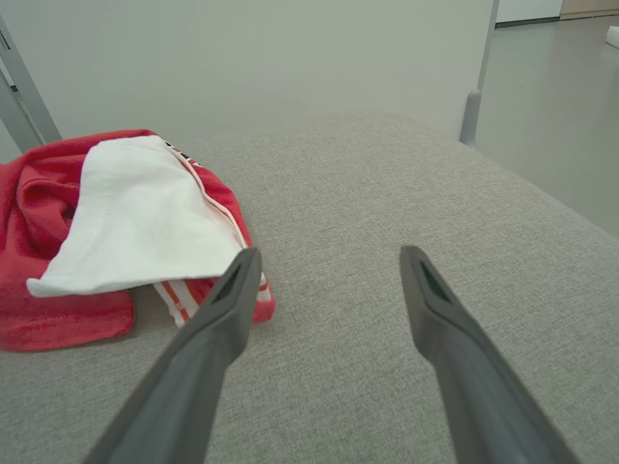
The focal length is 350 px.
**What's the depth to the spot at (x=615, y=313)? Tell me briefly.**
In this image, the depth of the spot at (x=615, y=313) is roughly 20.0 cm.

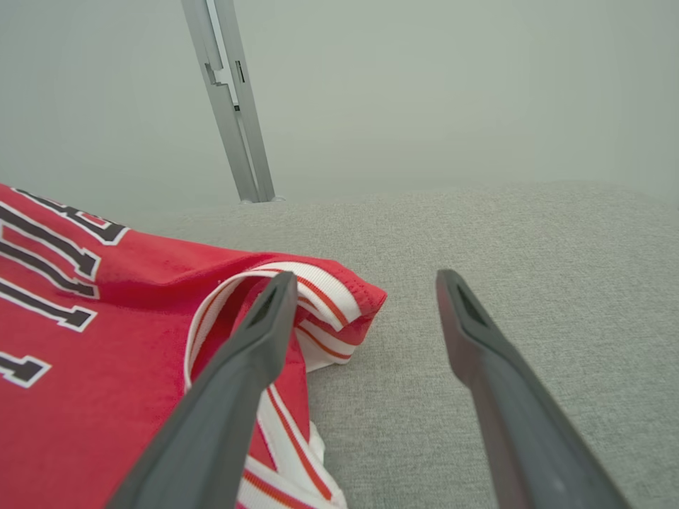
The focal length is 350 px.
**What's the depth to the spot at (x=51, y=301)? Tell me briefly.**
In this image, the depth of the spot at (x=51, y=301) is roughly 18.1 cm.

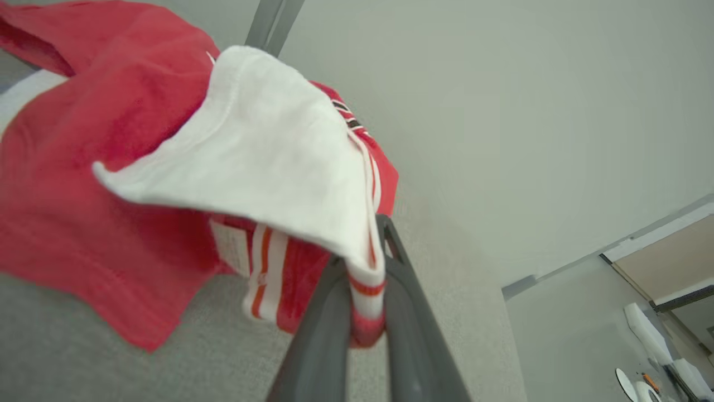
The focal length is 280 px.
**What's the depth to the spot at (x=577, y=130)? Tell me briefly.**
In this image, the depth of the spot at (x=577, y=130) is roughly 57.9 cm.

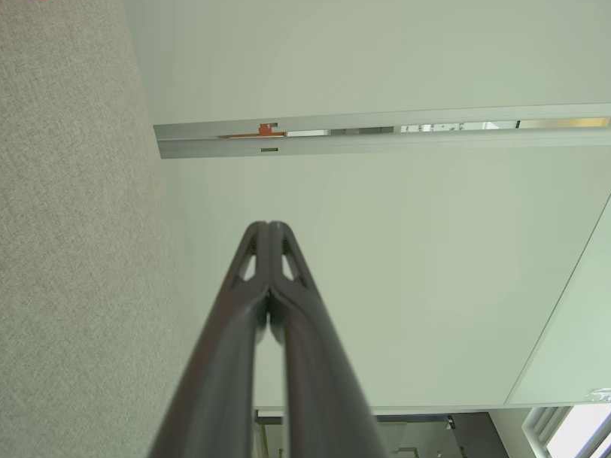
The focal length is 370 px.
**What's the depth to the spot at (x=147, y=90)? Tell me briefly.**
In this image, the depth of the spot at (x=147, y=90) is roughly 66.2 cm.

